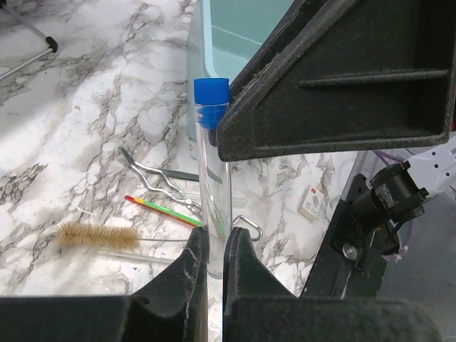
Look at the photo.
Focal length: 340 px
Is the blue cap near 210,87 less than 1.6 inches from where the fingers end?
Nope.

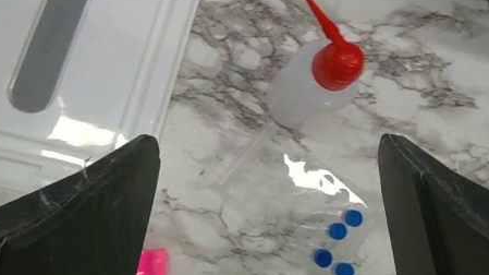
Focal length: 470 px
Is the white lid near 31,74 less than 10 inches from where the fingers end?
Nope.

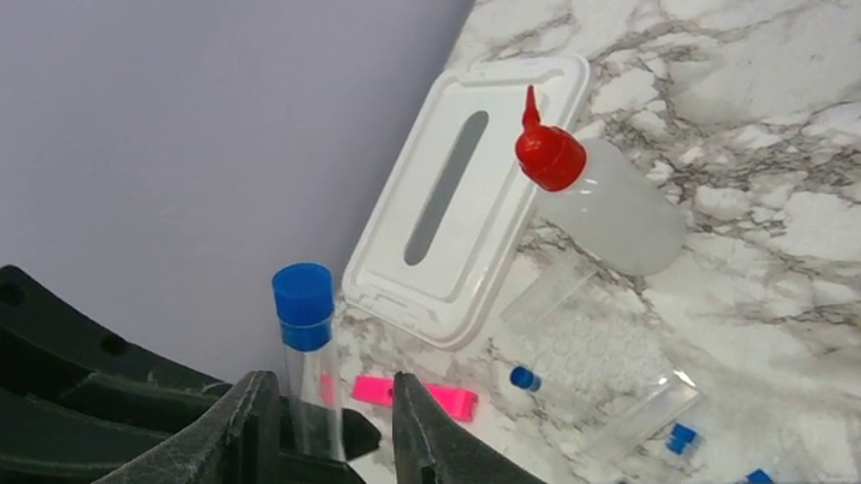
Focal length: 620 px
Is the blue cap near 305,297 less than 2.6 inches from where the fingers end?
Yep.

